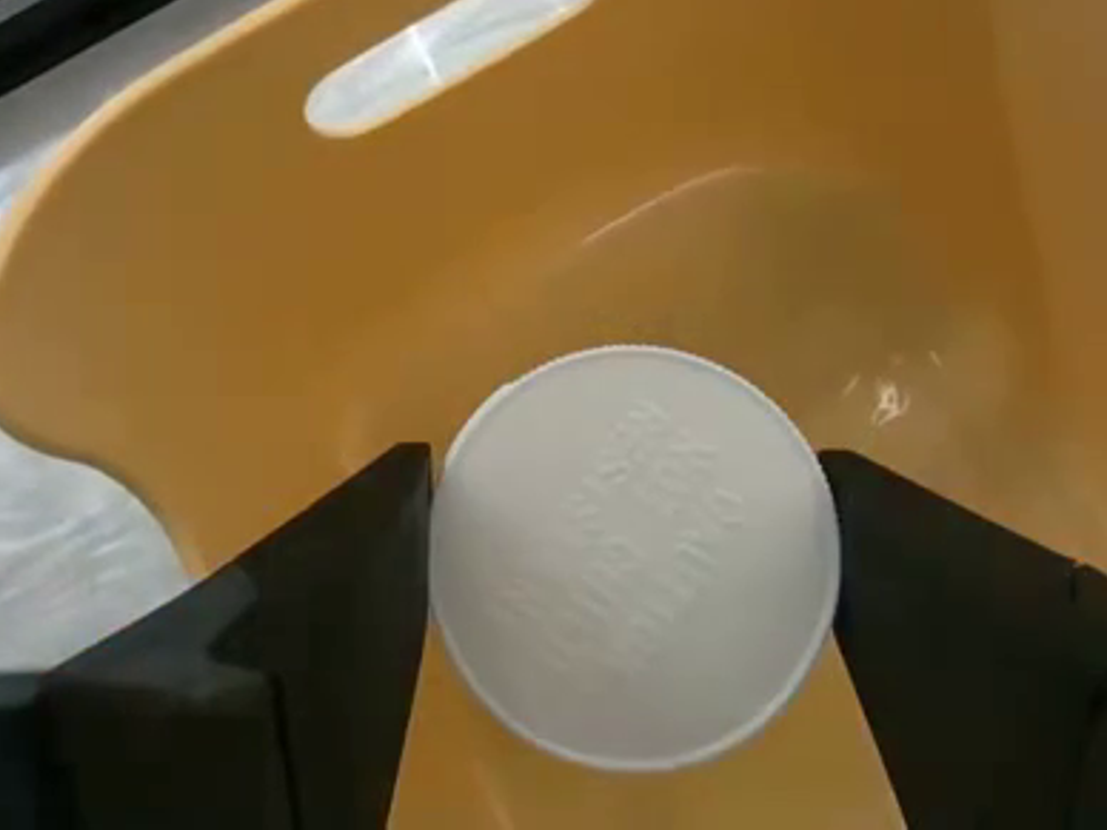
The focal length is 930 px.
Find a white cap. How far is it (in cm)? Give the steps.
Position in the image: (634, 534)
Endpoints: (634, 346), (634, 768)
Size in pixels = 768 - 346 = 422 px
Real size ~ 4.6 cm
Distance = focal length * real size / size in pixels = 930 * 4.6 / 422 = 10.1 cm
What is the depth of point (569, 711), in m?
0.10
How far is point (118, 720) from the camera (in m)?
0.04
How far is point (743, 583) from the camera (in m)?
0.10
